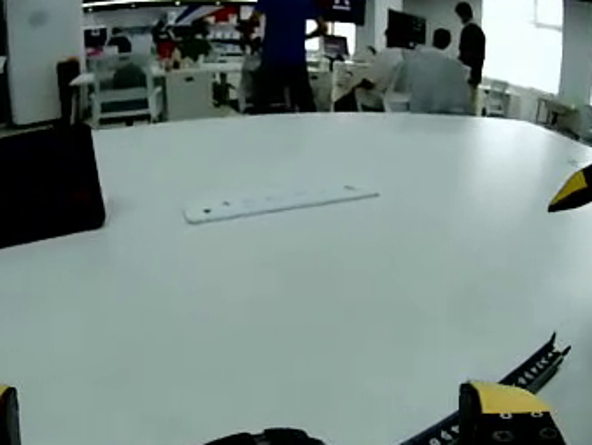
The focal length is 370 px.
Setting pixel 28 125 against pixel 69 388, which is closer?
pixel 69 388

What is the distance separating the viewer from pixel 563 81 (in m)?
4.28

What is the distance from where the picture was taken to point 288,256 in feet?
1.31

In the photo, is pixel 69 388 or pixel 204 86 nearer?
pixel 69 388

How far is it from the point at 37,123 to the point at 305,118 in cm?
527.0

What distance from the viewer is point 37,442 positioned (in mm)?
167

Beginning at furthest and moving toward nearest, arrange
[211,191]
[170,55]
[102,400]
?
[170,55] → [211,191] → [102,400]

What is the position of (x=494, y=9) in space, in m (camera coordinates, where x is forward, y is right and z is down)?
(5.090, 3.606, -3.649)

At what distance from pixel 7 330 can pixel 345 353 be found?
0.29 meters

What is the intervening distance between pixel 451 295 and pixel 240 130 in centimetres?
68.0

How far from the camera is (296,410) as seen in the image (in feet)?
0.75

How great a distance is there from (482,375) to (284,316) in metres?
0.18

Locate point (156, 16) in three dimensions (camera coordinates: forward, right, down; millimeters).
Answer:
(5166, -2230, -3407)

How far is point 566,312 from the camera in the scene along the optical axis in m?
0.32

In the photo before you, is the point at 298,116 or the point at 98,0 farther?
the point at 98,0

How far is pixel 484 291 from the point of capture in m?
0.35

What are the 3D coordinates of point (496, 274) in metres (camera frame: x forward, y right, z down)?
(0.385, 0.234, 0.060)

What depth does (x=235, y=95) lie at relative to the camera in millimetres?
3310

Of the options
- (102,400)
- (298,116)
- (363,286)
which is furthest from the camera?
(298,116)

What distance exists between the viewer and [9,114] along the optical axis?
4274 millimetres

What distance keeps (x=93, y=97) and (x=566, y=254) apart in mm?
2997

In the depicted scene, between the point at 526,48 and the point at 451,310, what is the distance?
6448 mm

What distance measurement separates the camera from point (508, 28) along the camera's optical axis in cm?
496.5
